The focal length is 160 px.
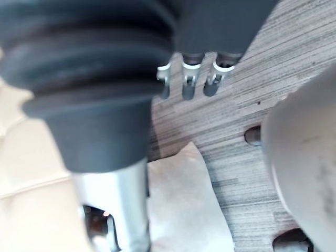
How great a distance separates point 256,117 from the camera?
51.5 centimetres

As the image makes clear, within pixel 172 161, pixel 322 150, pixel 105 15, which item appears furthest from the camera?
pixel 172 161

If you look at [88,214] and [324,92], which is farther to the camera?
[324,92]

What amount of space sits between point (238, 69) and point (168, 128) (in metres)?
0.332

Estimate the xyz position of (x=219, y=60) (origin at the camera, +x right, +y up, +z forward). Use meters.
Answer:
(0.042, 0.054, 0.120)

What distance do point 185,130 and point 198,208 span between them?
0.278 metres

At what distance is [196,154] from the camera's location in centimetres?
58.5

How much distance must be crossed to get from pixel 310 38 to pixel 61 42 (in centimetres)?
68.7

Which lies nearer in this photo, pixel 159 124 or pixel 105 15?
pixel 105 15

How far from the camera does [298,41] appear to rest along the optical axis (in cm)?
48.2

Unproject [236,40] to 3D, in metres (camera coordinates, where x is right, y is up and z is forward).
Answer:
(0.034, 0.044, 0.076)

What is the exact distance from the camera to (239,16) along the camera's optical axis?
61 millimetres

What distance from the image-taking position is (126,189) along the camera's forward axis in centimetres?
6.3

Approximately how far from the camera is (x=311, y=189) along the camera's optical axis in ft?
0.417

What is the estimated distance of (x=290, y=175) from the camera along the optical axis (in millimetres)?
147

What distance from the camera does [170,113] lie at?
0.654 meters

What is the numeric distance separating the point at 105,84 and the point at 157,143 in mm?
626

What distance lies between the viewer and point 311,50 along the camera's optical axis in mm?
466

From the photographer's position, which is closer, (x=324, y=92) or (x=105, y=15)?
(x=105, y=15)

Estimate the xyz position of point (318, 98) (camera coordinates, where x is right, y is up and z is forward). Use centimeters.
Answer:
(12.5, 2.6, 12.7)

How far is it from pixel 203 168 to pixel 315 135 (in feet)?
1.484

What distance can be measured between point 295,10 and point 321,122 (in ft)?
1.999

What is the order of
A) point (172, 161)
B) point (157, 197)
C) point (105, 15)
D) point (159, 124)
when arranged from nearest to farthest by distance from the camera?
point (105, 15), point (157, 197), point (172, 161), point (159, 124)
